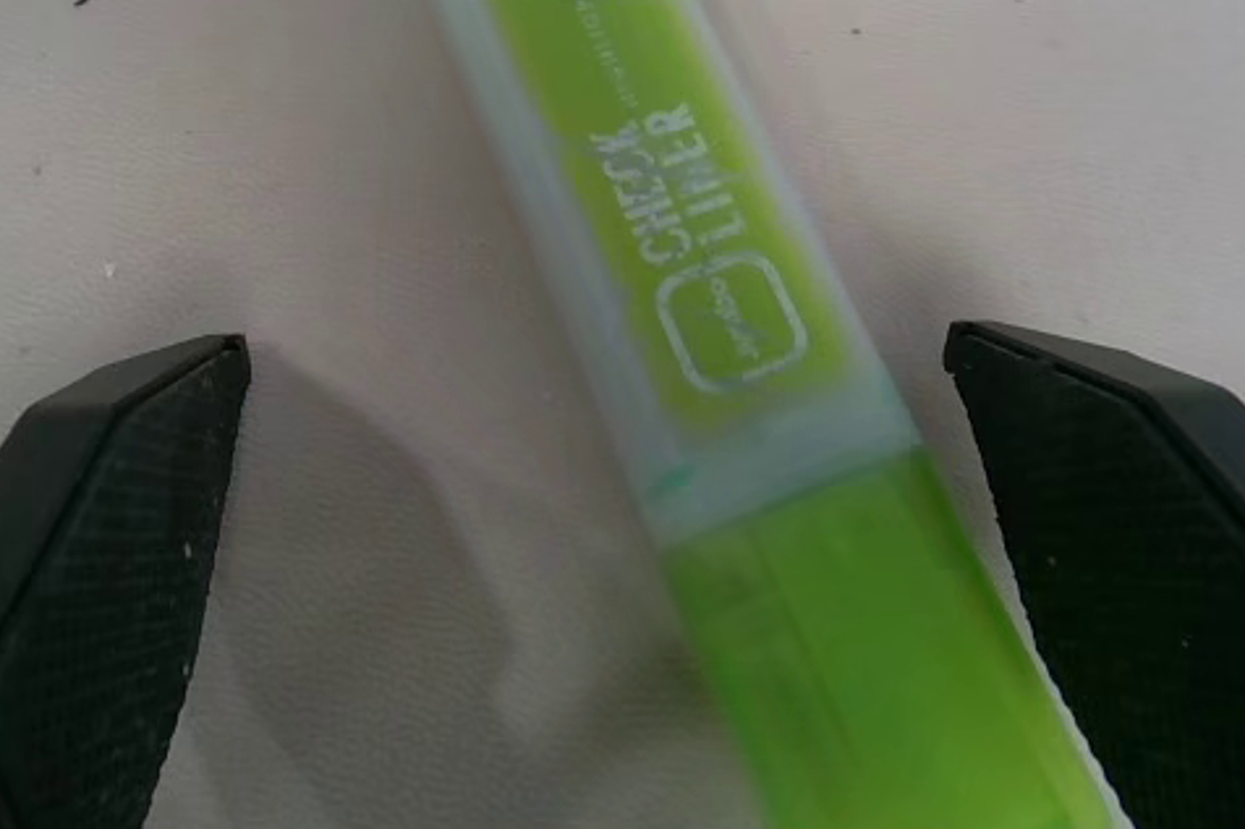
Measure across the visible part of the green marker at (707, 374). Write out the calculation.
Actual span ≈ 2.4 cm
Edge pixels: (609, 424), (848, 304)
Span in the image = √((848 - 609)² + (424 - 304)²) = 267 px
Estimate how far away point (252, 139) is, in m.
0.11
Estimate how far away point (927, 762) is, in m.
0.08
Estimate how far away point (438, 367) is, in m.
0.10
